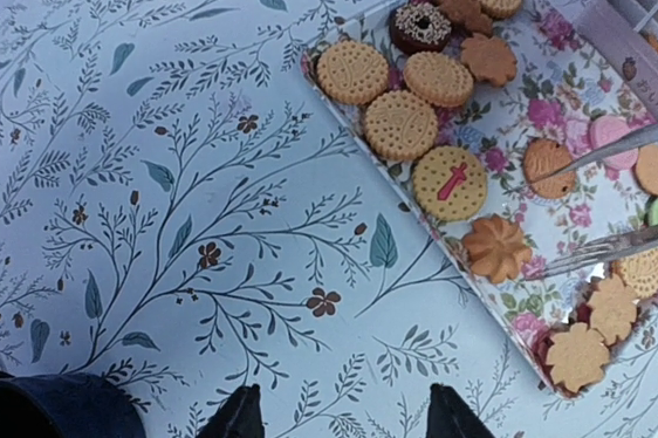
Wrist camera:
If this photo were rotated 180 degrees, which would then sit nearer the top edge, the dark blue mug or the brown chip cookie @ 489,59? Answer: the dark blue mug
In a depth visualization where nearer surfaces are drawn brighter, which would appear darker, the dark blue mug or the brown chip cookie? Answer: the brown chip cookie
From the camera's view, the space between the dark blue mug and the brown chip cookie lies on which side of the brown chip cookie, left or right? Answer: left
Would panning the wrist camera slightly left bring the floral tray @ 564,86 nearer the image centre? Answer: no
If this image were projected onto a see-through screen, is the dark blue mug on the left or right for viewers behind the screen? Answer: right
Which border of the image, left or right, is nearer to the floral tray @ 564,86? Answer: right
